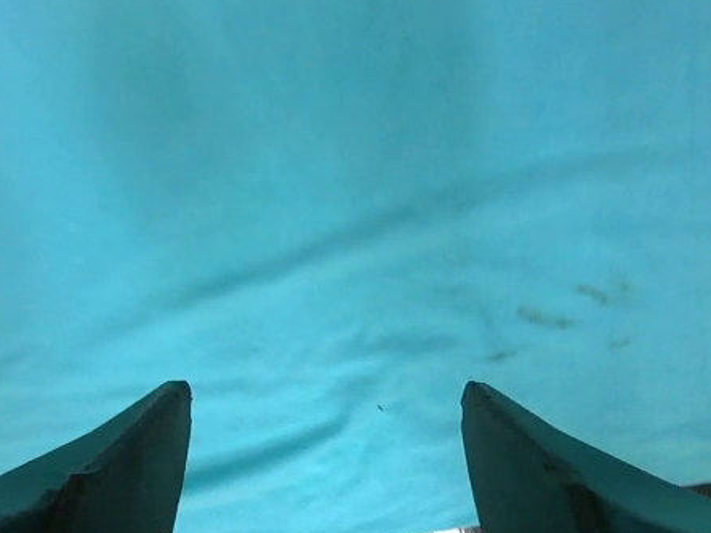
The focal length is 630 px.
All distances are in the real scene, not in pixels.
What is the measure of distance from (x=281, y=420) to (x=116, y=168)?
0.423 ft

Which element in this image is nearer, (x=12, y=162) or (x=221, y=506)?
(x=12, y=162)

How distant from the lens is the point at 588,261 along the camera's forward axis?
0.850 ft

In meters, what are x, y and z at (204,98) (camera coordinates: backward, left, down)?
(-0.232, 0.055, -0.061)

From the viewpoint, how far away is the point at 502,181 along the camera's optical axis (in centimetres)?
24.7

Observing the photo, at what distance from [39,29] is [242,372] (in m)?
0.152

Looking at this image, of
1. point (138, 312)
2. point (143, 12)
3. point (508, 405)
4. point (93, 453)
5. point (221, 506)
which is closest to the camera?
point (93, 453)

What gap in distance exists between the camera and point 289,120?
0.774 feet

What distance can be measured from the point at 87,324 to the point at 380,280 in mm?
126

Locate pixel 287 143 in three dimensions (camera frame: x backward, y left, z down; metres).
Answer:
(-0.239, 0.026, -0.046)

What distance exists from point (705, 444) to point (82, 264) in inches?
11.48

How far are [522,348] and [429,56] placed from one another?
0.414 ft

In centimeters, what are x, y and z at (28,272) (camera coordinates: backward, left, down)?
(-25.3, 13.5, 0.3)

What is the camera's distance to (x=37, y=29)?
8.75 inches

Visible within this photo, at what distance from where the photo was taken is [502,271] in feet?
0.852

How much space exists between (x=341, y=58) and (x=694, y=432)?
231 mm

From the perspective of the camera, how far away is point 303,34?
226 millimetres

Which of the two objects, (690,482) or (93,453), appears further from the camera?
(690,482)

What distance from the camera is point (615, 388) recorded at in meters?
0.280

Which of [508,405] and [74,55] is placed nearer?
[508,405]

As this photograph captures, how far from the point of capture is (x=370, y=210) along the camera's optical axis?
0.249 meters

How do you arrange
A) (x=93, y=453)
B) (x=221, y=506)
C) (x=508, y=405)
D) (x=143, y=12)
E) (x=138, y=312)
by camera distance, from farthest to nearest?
(x=221, y=506)
(x=138, y=312)
(x=143, y=12)
(x=508, y=405)
(x=93, y=453)

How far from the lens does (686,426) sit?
0.289 meters
